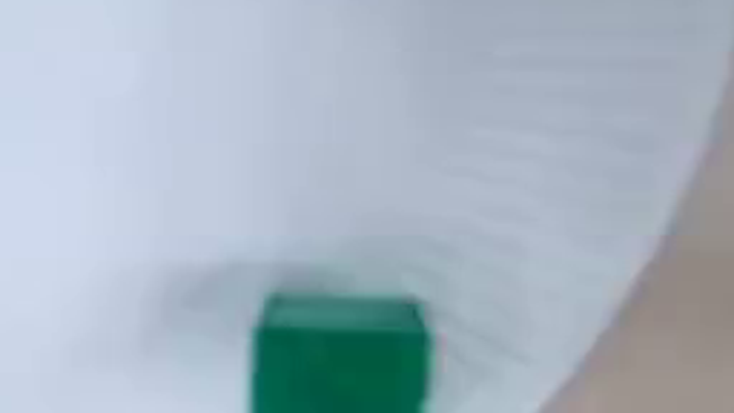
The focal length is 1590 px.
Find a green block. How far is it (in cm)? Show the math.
Position in the image: (336, 362)
Opposite edges: (254, 389), (426, 399)
Apparent span = sqrt((426 - 254)**2 + (399 - 389)**2) = 172 px
Real span ~ 1.9 cm
Depth = focal length * real span / apparent span = 1590 * 1.9 / 172 = 17.6 cm
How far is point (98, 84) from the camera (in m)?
0.180
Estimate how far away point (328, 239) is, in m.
0.184
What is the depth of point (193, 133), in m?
0.181
